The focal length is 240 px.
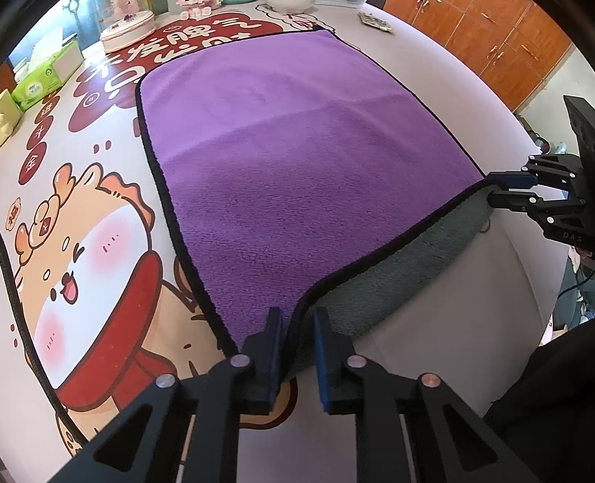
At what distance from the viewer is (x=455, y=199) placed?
0.167 meters

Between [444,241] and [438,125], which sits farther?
[438,125]

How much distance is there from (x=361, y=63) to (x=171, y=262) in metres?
0.308

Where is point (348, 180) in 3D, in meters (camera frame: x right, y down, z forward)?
(0.036, -0.043, 0.167)

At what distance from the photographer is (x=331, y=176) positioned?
0.166m

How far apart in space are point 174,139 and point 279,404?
0.198 metres

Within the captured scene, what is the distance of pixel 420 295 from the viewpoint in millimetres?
150

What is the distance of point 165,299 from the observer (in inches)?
4.93

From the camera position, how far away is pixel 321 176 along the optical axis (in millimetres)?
165

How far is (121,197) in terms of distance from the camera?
142mm

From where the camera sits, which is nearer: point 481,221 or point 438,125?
point 481,221

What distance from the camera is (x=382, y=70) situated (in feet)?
0.798

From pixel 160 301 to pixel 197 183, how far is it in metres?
0.080

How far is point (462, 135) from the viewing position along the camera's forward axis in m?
0.230

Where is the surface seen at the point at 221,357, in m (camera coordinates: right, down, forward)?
(-0.042, 0.064, 0.120)

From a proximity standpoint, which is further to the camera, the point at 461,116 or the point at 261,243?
the point at 461,116

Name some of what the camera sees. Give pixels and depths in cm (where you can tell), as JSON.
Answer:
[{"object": "cartoon-printed mat", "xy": [78, 243]}, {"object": "towel", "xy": [295, 164], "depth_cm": 16.5}]

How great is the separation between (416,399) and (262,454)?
0.104 m
